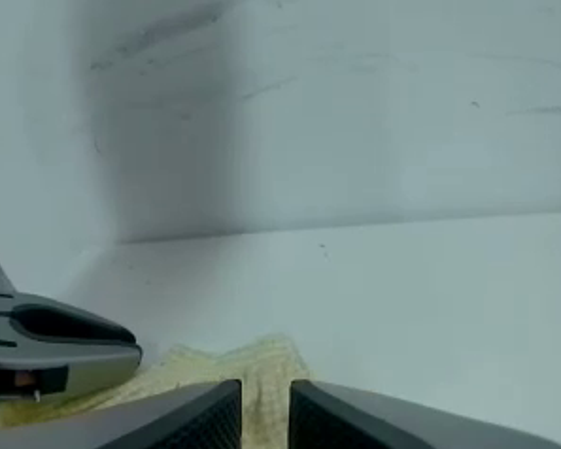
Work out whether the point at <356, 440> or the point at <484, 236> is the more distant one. the point at <484, 236>
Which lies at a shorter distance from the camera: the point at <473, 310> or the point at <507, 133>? the point at <473, 310>
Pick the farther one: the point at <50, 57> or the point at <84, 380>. the point at <50, 57>
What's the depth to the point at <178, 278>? approx. 33.6 centimeters
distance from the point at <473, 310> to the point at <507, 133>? approx. 22.5 centimeters
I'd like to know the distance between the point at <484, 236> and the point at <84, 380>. approx. 40.5 centimeters
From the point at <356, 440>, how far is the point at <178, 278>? approx. 30.9 centimeters
